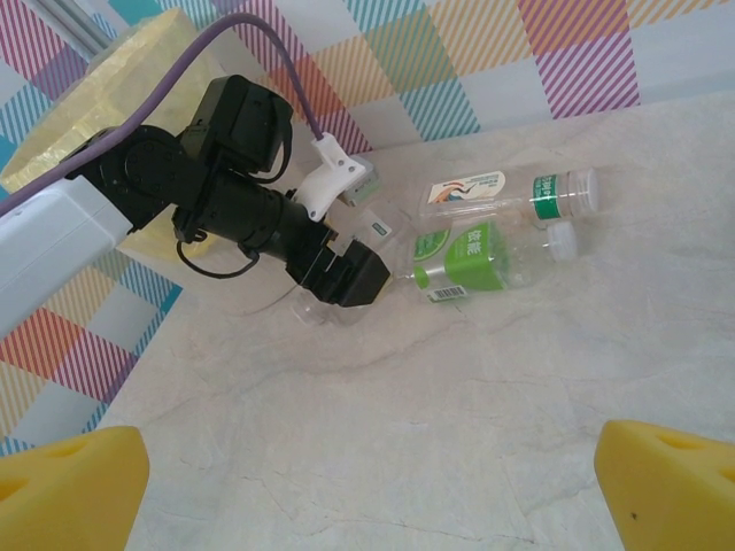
Please estimate how far the white-capped green-labelled bottle at (490,253) lies ahead of the gripper tips along its pointing axis. In meters, please.
0.288m

Do we move right or left to line up with the white-capped green-labelled bottle at (490,253)?
Right

